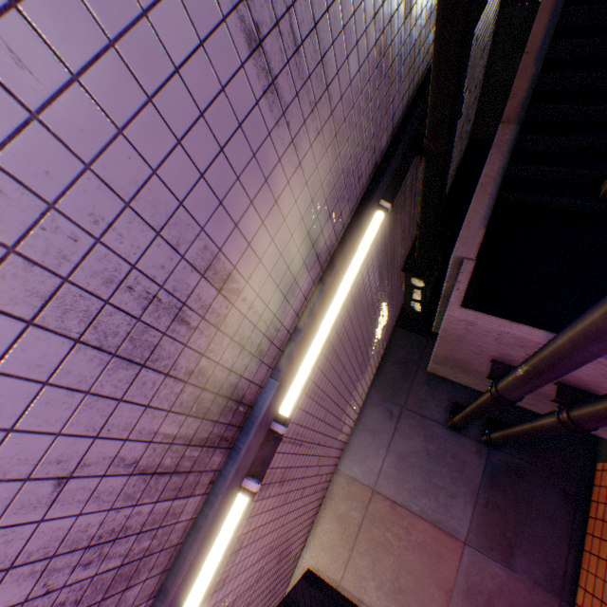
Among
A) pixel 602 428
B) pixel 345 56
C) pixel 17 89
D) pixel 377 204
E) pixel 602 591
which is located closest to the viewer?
pixel 17 89

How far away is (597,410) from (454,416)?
2773 mm

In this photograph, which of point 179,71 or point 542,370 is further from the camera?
point 542,370

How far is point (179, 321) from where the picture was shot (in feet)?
4.07

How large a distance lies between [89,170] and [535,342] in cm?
309

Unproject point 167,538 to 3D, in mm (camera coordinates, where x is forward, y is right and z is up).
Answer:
(1624, -728, -1256)

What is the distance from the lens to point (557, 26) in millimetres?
4094

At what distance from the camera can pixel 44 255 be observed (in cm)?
78

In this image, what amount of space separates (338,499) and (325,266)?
15.9ft

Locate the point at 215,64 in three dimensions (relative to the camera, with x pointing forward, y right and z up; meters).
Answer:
(1.03, -0.30, 0.81)

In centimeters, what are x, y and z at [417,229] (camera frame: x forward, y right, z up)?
(432, 163, 106)

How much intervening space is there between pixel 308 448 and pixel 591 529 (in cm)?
431

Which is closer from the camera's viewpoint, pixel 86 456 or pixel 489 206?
pixel 86 456

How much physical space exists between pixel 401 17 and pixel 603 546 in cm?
636

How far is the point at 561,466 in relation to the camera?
15.8 ft

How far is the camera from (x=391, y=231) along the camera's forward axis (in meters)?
3.85

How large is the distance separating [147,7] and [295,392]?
2209mm

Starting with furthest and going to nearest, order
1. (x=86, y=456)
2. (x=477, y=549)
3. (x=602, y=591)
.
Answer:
(x=477, y=549), (x=602, y=591), (x=86, y=456)

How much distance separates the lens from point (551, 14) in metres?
3.26

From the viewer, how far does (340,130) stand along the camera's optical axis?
193cm

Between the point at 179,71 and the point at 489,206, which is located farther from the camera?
the point at 489,206

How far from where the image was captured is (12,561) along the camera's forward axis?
94 centimetres

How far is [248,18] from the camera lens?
3.57 ft
